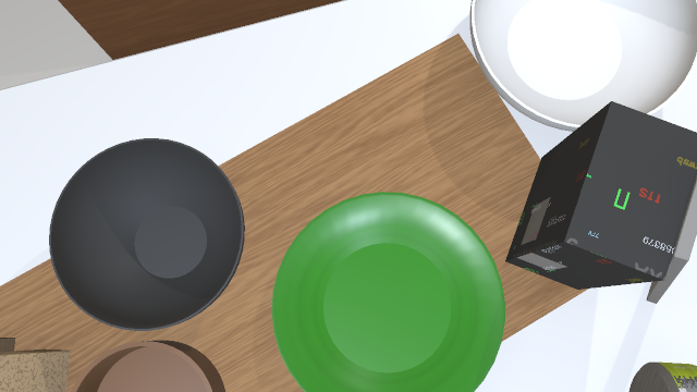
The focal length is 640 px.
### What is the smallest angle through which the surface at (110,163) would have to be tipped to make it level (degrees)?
75

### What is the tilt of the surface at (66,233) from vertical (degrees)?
16

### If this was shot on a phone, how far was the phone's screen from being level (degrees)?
10

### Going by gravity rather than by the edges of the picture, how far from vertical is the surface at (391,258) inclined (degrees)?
90

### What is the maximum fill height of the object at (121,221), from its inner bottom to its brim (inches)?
2.5

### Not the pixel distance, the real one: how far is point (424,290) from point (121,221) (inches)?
9.8

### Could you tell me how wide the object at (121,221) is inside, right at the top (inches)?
5.3

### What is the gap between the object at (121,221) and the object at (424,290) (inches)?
1.3

